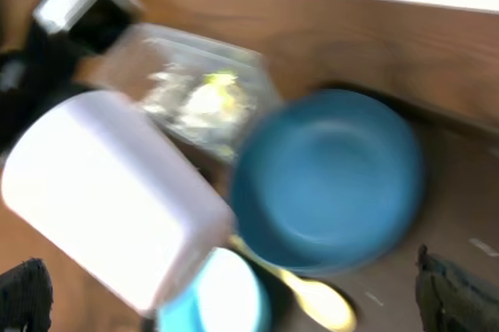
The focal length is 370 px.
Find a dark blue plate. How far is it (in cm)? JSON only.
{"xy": [327, 188], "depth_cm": 41.2}
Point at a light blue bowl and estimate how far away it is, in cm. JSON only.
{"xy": [212, 321], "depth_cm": 40.8}
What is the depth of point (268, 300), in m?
0.391
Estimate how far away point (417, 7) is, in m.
0.463
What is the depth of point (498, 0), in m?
0.388
